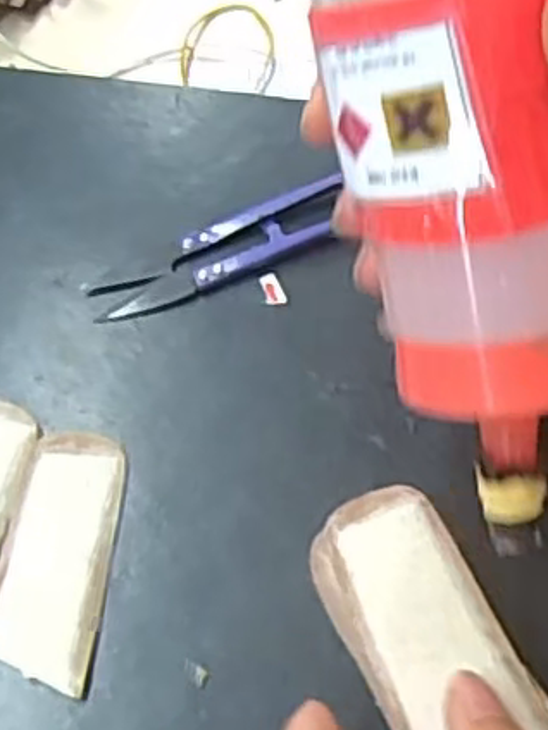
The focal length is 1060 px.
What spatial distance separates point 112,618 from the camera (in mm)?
300

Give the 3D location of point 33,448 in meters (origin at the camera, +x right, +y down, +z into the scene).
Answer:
(-0.071, 0.024, 0.317)

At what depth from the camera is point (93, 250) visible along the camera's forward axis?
344 millimetres

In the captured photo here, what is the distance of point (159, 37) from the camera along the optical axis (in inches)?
16.11

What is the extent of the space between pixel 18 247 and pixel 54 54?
0.354 feet

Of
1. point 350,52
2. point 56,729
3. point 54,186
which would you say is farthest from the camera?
point 54,186

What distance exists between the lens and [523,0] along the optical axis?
182 mm

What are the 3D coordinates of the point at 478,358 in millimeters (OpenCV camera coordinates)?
(40, -1, 207)

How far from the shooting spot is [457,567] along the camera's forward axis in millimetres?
265

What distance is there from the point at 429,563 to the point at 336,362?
0.260 feet

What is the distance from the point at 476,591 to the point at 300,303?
4.36 inches

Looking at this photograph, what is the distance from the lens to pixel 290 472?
12.27 inches

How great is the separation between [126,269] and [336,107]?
0.481 feet

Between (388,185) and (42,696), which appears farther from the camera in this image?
(42,696)

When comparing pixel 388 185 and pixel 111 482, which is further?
pixel 111 482

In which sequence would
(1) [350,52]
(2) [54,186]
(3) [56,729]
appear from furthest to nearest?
(2) [54,186], (3) [56,729], (1) [350,52]

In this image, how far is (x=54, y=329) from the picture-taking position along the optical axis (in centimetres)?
33.6

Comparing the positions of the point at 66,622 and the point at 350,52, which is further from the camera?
the point at 66,622

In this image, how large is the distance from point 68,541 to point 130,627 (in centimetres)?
3.0

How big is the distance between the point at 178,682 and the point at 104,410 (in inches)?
3.21

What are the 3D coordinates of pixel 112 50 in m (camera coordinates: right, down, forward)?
(-0.064, -0.125, 0.411)

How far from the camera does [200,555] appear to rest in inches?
11.93

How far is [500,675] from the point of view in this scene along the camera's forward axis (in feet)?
0.833
